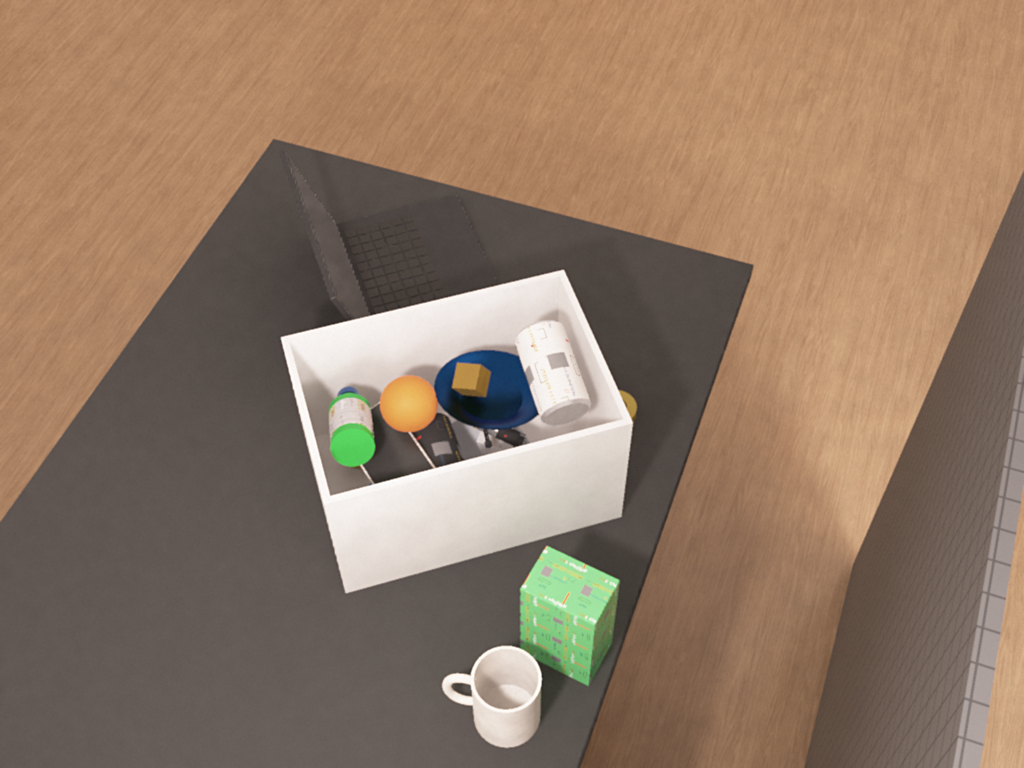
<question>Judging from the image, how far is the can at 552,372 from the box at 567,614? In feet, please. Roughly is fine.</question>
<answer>1</answer>
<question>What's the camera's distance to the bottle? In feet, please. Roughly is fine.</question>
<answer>5</answer>
